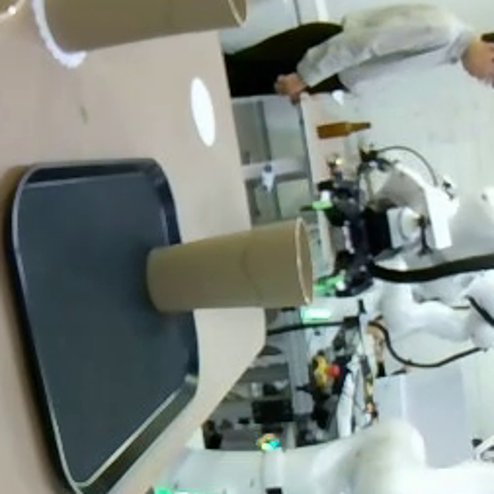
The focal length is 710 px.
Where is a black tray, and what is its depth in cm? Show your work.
Location: (112, 362)
Edge pixels: (79, 163), (130, 463)
Apparent size = √((130 − 79)² + (463 − 163)²) = 304 px
Actual size ≈ 26.0 cm
Distance = focal length × actual size / apparent size = 710 × 26.0 / 304 = 60.7 cm
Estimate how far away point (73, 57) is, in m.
0.595
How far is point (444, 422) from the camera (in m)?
2.500
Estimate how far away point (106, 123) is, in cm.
65.8
